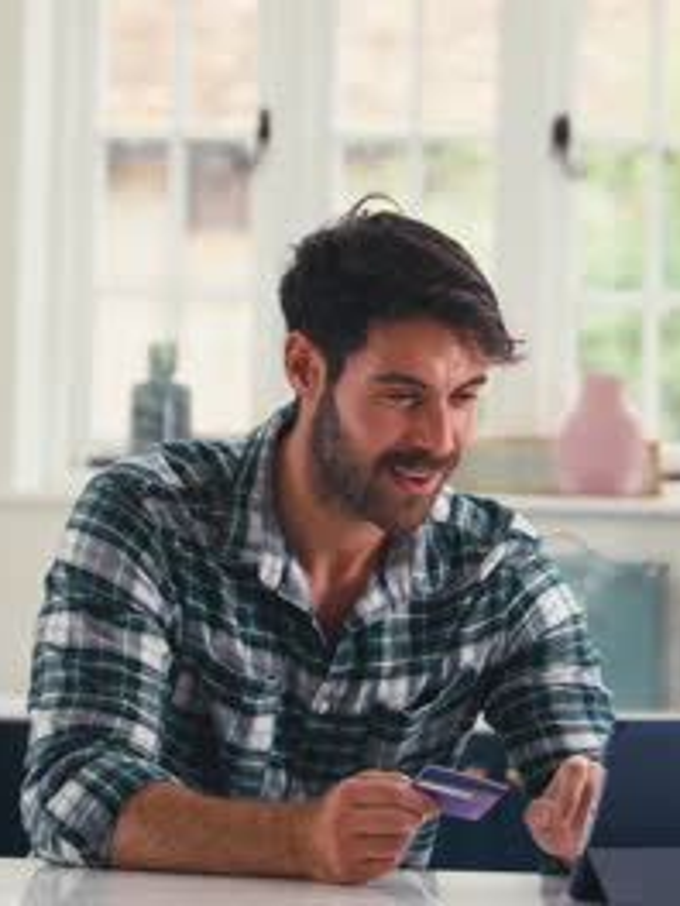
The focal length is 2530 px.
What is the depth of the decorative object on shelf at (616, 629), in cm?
549.6
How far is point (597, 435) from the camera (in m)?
5.602
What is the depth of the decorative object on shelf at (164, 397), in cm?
574.6
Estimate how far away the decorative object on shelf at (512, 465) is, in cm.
566.8
